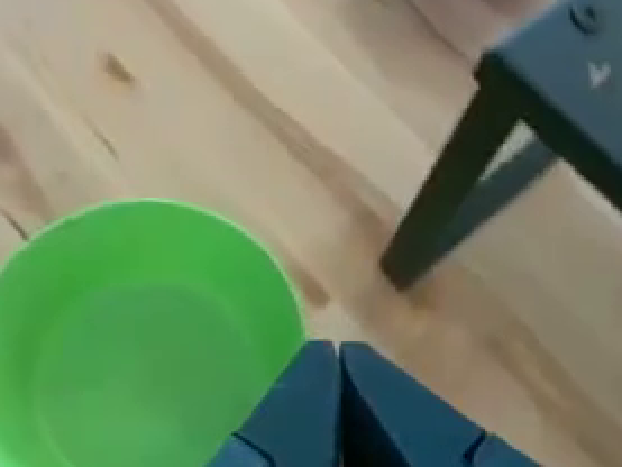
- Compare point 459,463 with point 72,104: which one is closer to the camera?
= point 459,463
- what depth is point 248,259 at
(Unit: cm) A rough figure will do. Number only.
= 28
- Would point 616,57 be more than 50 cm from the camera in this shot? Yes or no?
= no
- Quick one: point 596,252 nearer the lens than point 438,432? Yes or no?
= no
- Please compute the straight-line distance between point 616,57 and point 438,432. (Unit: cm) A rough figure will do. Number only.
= 15
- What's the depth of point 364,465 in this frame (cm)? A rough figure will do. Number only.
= 9
